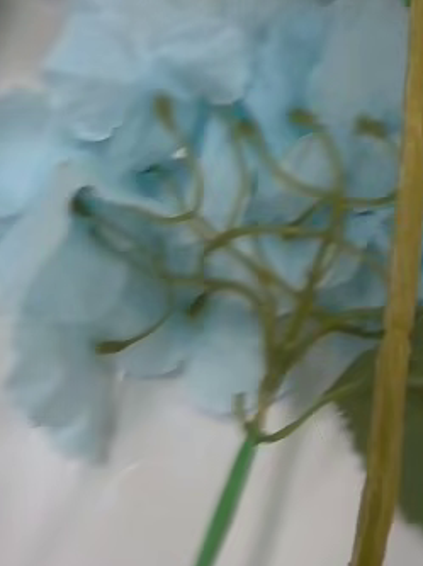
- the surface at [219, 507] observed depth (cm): 21.1
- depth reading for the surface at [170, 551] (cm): 20.9
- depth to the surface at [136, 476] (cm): 21.6
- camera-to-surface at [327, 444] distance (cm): 21.5
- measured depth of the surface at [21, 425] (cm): 22.2
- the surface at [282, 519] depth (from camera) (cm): 21.0
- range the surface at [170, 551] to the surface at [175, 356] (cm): 6.2
